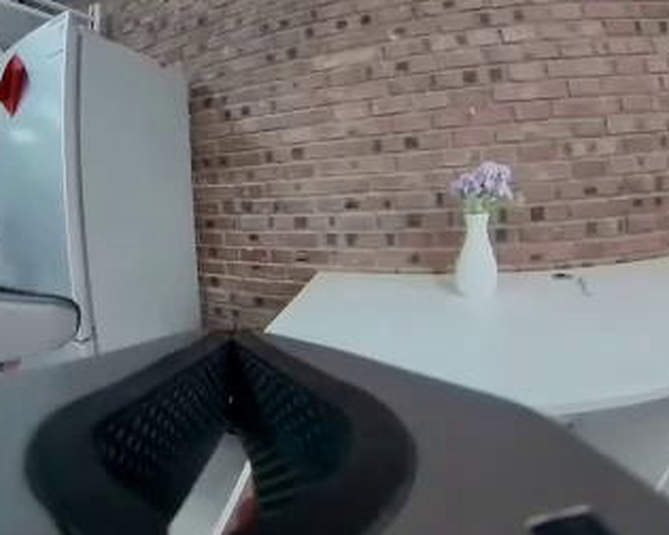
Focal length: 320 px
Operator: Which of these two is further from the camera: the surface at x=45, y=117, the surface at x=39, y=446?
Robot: the surface at x=45, y=117
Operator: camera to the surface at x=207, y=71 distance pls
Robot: roughly 99.2 centimetres
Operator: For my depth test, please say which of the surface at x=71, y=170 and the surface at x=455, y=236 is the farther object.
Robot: the surface at x=455, y=236
